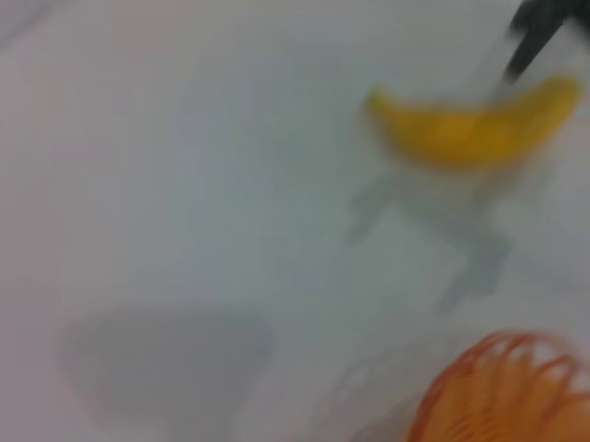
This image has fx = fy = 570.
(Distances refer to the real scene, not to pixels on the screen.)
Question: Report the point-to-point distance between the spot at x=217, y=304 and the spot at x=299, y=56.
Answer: 25.4cm.

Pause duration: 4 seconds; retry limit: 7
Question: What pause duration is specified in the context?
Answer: The specified pause duration is 4 seconds.

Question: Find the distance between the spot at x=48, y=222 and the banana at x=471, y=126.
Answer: 30.2cm.

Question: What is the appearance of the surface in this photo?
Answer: The surface is plain and pale, with grey shadows on it.

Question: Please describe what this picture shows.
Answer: The picture is a blurry view of a yellow banana near a dark gripper tip, with part of an orange, basket-like object in the lower right corner and shadows on a pale surface.

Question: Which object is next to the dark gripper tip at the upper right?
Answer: The yellow banana.

